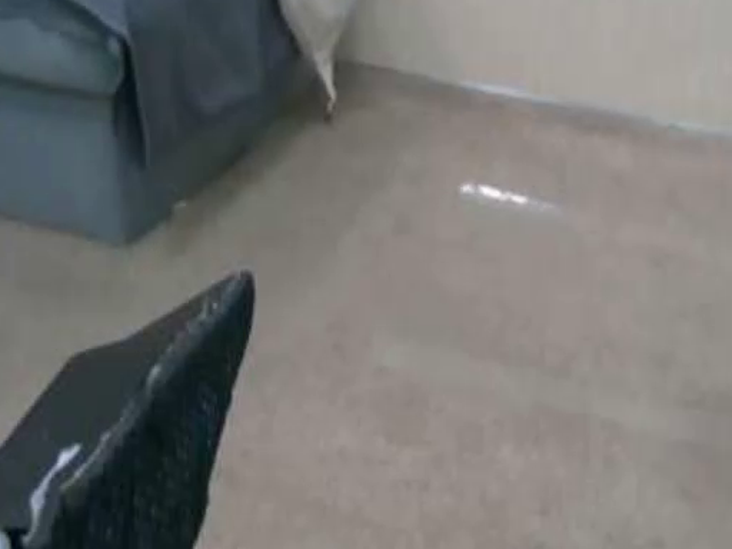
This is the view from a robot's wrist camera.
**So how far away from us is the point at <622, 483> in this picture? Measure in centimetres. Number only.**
69.7

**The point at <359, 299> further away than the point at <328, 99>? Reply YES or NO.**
NO.

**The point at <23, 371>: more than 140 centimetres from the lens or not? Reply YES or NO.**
NO.

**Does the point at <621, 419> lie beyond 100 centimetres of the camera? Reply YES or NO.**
NO.

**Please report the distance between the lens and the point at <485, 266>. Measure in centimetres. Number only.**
99.6

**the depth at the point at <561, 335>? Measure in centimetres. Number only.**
88.0

